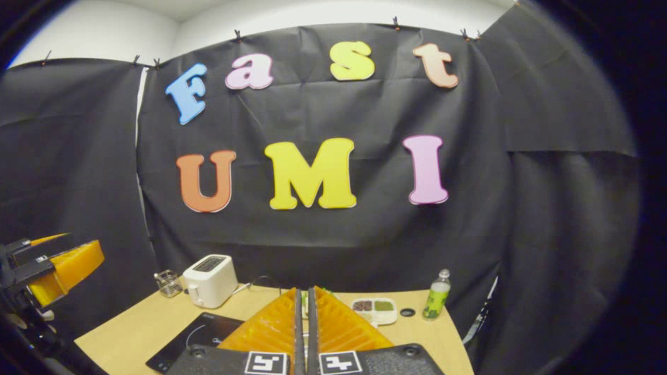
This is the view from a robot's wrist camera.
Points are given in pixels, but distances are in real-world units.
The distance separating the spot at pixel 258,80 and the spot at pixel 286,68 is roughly 5.8 inches.
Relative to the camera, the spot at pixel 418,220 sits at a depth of 34.7 inches.
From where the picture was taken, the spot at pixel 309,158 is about 36.3 inches away.
